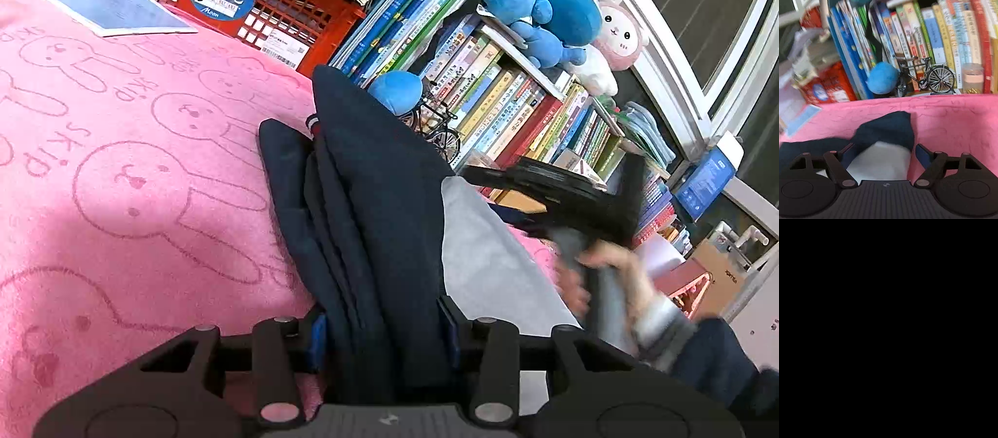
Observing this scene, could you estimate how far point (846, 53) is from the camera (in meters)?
0.288

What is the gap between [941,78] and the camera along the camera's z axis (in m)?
0.265

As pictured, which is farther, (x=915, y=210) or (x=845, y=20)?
(x=845, y=20)

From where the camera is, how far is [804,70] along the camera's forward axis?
306 mm

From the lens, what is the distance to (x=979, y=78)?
0.663 feet

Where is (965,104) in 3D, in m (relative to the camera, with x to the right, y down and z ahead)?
(0.151, -0.013, 0.213)

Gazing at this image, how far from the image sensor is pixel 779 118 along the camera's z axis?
16.19 inches

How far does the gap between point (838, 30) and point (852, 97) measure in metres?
0.196

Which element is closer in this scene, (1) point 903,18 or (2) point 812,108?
(1) point 903,18

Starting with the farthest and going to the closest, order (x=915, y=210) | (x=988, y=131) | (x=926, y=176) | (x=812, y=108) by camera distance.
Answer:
(x=812, y=108)
(x=988, y=131)
(x=926, y=176)
(x=915, y=210)

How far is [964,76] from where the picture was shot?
0.753ft

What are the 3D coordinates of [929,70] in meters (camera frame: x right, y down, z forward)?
(0.094, -0.090, 0.271)

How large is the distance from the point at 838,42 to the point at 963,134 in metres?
0.340

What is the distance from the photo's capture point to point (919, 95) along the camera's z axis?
29.8 centimetres

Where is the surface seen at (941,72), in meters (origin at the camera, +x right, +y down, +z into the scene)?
(0.120, -0.086, 0.261)

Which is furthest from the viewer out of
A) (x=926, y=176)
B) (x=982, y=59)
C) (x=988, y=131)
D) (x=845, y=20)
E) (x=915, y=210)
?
(x=845, y=20)

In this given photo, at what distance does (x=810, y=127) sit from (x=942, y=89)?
15.20 inches

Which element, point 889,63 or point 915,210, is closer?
point 915,210

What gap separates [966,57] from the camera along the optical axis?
0.217 metres

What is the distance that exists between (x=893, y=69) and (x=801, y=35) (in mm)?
282

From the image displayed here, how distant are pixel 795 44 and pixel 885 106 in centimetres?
34.9

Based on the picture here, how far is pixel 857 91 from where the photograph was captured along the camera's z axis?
0.349 meters

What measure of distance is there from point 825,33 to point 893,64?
0.215 metres
